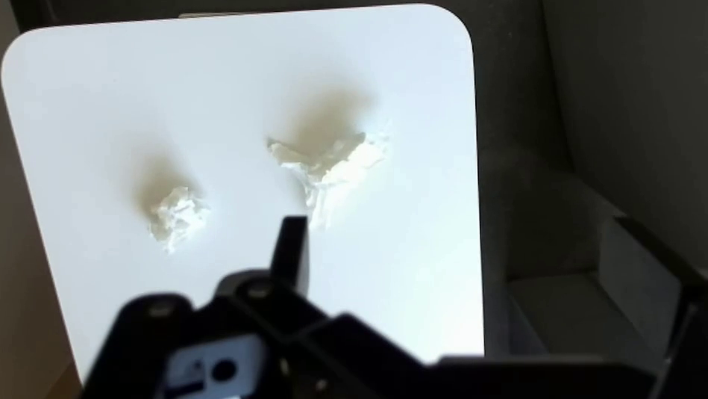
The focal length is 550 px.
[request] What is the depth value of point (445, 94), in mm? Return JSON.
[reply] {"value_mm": 427}
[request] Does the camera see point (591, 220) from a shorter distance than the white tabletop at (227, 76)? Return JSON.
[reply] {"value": false}
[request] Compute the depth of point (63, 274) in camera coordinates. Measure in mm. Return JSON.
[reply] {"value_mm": 442}
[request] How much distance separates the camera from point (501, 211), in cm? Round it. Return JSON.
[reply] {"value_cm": 116}
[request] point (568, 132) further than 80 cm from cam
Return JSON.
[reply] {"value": true}
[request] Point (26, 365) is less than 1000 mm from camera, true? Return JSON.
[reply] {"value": true}
